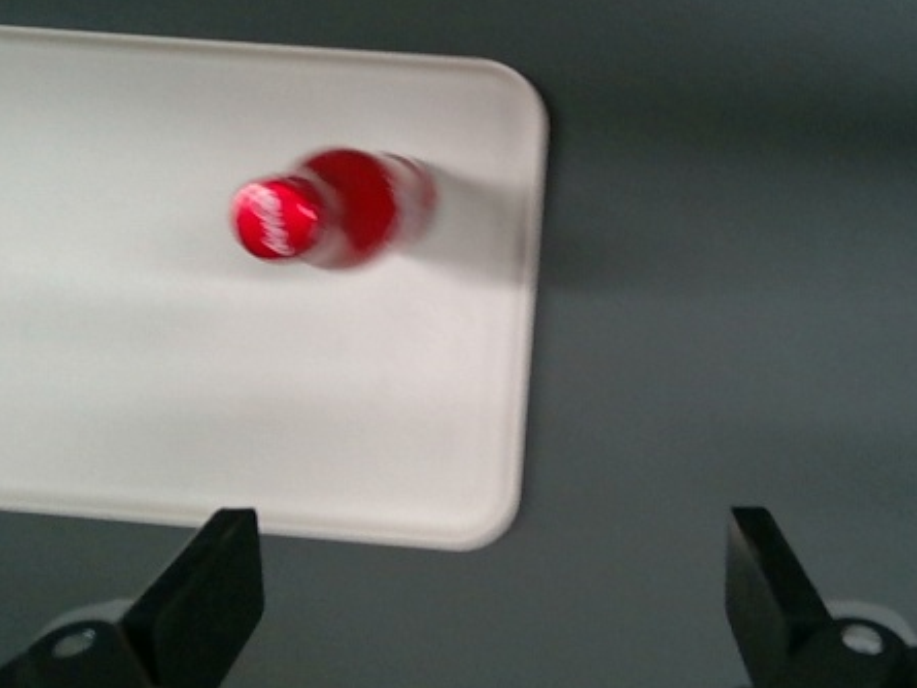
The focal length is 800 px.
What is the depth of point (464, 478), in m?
0.447
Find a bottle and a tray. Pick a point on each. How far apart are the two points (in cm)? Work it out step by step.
Bottle: at (330, 209), depth ≈ 27.2 cm
Tray: at (73, 355), depth ≈ 44.4 cm
Offset across the image ≈ 20.4 cm
Depth offset = 44.4 - 27.2 = 17.2 cm
Distance = √(offset across the image² + depth offset²) = √(20.4² + 17.2²) = 26.7 cm
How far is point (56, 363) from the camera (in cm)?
44.4
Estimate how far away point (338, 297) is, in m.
0.440
